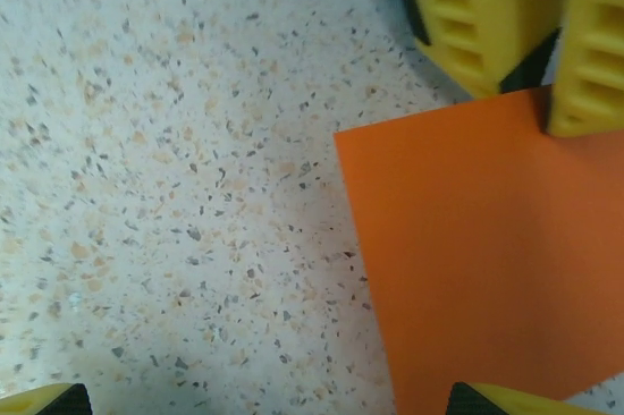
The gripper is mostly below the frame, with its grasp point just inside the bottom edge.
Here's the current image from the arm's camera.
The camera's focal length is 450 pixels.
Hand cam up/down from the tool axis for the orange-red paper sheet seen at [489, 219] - Up
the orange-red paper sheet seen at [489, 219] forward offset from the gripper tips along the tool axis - 4.8 centimetres
